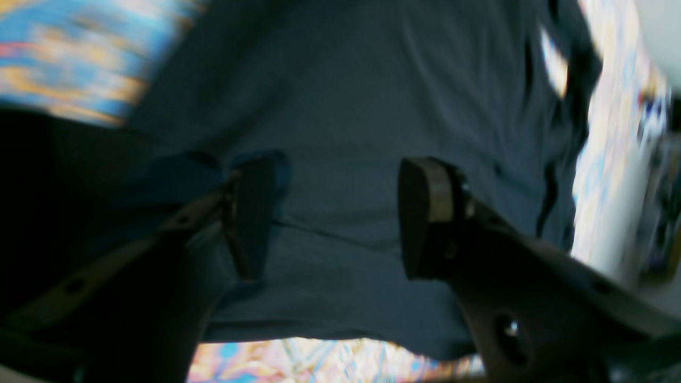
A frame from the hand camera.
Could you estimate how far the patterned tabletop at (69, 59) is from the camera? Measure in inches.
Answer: It's roughly 4.6 in from the lens.
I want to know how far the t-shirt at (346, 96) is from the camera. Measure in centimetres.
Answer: Maybe 19.6 cm.
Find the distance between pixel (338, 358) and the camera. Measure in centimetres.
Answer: Estimated at 24.3 cm.
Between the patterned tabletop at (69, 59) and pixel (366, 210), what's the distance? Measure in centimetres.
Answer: 18.2 cm or so.
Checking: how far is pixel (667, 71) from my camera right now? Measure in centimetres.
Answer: Maybe 79.0 cm.
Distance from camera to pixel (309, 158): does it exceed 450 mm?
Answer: no
